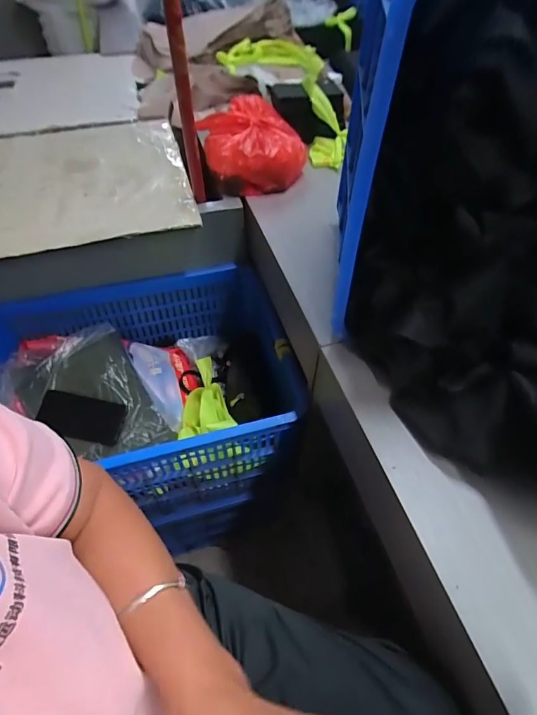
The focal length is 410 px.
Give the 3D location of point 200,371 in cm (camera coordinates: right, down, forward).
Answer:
(-15.7, 3.3, 95.2)

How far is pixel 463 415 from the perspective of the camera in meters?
0.470

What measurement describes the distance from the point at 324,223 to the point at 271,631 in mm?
641

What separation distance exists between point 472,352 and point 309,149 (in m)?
0.642

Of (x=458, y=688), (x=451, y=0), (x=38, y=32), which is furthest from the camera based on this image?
(x=38, y=32)

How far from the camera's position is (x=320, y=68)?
115.0 centimetres

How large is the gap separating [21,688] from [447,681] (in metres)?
0.463

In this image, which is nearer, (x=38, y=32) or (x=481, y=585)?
(x=481, y=585)

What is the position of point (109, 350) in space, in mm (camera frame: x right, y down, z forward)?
(-326, -14, 846)

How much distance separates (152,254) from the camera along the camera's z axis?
79.9 centimetres

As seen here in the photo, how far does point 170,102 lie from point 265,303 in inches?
20.87

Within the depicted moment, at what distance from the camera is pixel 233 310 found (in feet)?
3.252

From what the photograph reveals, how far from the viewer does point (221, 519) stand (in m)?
0.949

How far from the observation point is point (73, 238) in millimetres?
711

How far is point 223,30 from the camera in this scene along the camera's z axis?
1.210 metres

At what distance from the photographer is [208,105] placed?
1029mm

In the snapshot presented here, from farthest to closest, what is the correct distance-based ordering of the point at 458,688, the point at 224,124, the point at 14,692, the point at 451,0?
the point at 224,124
the point at 458,688
the point at 451,0
the point at 14,692

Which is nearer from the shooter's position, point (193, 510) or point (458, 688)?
point (458, 688)

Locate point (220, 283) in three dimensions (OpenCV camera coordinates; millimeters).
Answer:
(-106, -165, 915)

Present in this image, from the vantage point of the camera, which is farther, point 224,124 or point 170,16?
point 224,124

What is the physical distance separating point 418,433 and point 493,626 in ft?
0.655

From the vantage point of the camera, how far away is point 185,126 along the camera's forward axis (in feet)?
2.167

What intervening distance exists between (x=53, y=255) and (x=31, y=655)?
0.650 meters
